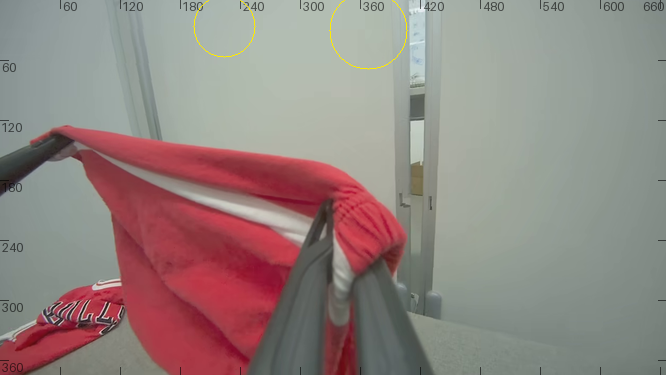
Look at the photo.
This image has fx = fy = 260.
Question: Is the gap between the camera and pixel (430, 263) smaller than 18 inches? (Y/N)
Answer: N

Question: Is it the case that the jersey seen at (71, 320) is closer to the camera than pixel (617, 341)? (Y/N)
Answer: Y

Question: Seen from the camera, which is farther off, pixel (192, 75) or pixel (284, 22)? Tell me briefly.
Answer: Between pixel (284, 22) and pixel (192, 75), the one that lies farther from the camera is pixel (192, 75).

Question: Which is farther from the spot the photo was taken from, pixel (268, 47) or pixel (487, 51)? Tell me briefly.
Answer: Comparing how far pixel (268, 47) and pixel (487, 51) are from the camera, the farther is pixel (268, 47).

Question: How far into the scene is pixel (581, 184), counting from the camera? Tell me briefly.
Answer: Measured from the camera, pixel (581, 184) is 20.0 inches away.

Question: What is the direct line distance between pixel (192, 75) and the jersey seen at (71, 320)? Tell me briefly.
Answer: Straight-line distance, pixel (192, 75) to the jersey seen at (71, 320): 31.5 inches.

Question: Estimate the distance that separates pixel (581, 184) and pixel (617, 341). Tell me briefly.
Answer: Pixel (581, 184) and pixel (617, 341) sit about 13.9 inches from each other.

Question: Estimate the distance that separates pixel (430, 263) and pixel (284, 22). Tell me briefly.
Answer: In the real scene, pixel (430, 263) and pixel (284, 22) are separated by 30.2 inches, point to point.

